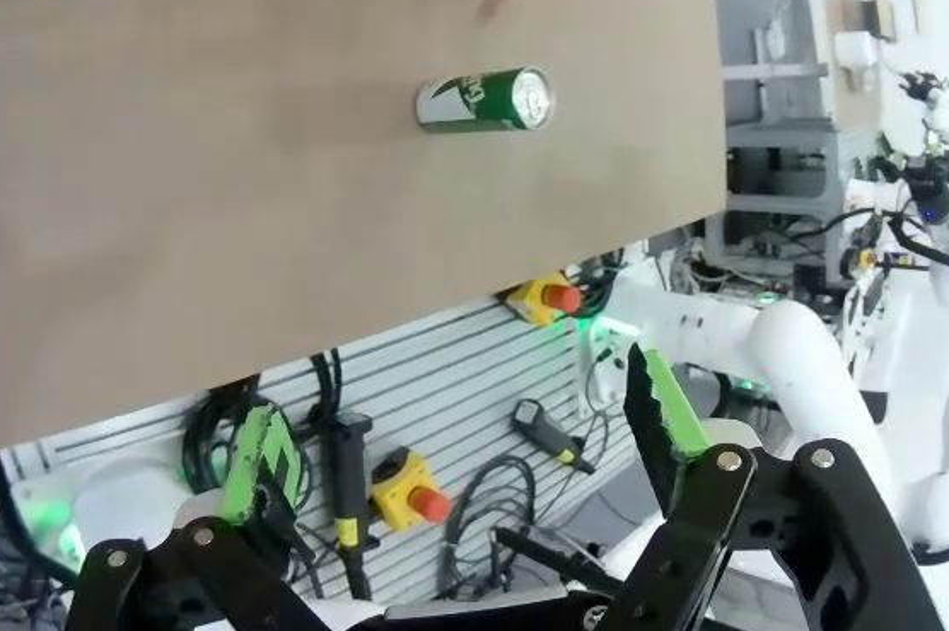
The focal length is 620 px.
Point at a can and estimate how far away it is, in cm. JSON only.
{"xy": [494, 101], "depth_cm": 49.8}
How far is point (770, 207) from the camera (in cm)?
255.8
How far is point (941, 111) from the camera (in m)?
2.013
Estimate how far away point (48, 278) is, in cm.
39.2
